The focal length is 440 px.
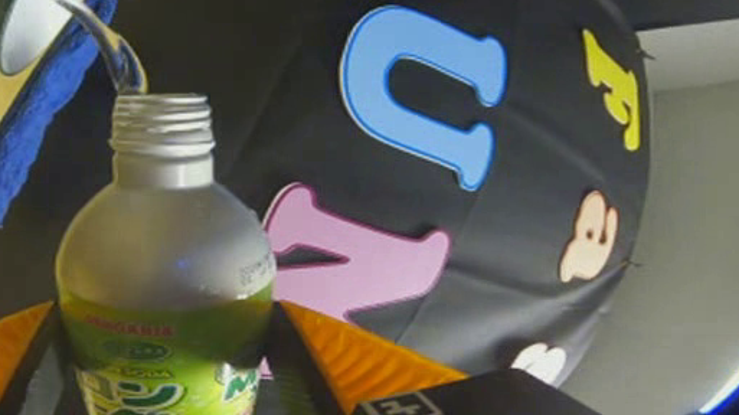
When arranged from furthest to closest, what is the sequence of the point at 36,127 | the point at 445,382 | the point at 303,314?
the point at 36,127 → the point at 303,314 → the point at 445,382

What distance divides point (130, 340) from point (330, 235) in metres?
0.50

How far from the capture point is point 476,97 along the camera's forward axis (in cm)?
73.0

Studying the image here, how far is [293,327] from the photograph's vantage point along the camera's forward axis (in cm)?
13.1

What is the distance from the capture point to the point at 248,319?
11.7cm

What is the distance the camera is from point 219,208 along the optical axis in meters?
0.11

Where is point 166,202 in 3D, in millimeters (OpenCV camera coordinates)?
(-52, -1, 104)

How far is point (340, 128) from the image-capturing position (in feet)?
2.04

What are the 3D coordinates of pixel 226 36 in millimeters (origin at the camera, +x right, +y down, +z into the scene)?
(-195, -285, 572)

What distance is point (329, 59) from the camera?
62.9 cm

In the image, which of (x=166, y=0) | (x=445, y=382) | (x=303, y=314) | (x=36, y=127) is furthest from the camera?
(x=166, y=0)

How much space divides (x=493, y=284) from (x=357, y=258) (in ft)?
1.00

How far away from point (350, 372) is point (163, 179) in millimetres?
77

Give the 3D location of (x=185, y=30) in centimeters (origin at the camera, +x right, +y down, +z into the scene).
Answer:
(-25.2, -29.5, 54.7)

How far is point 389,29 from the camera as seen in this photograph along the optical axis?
0.66 metres

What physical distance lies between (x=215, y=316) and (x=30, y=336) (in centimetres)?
5.5

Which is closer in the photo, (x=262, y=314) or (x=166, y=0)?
(x=262, y=314)

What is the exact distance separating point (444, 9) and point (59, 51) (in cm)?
62.3

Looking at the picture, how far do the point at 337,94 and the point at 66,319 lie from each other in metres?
0.57

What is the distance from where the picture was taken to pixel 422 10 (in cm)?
68.5

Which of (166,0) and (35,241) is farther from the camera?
(166,0)

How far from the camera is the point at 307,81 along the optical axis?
61.0 cm

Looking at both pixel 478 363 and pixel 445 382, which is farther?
pixel 478 363
